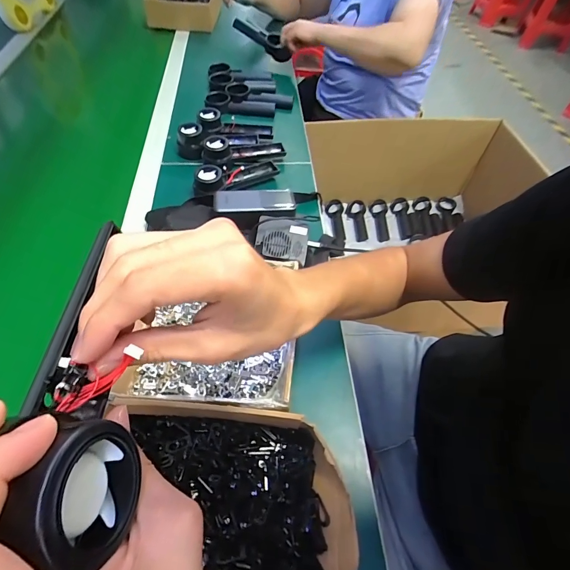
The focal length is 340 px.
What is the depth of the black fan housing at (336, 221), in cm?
107.6
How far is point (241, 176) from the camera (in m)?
0.596
